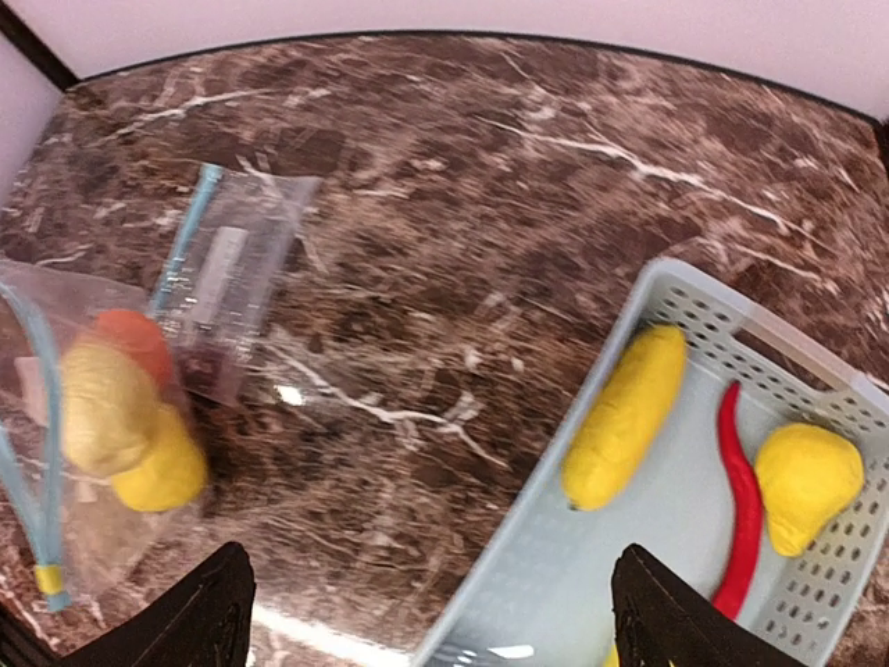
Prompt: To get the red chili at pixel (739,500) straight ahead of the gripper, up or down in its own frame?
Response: Down.

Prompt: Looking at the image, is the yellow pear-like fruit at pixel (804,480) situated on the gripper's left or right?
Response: Right.

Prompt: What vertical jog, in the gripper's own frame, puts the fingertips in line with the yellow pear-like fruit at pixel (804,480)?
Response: 7.8 cm down.

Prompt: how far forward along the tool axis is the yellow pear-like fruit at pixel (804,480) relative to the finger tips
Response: About 9.0 cm.

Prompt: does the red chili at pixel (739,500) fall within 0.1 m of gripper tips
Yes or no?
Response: No.

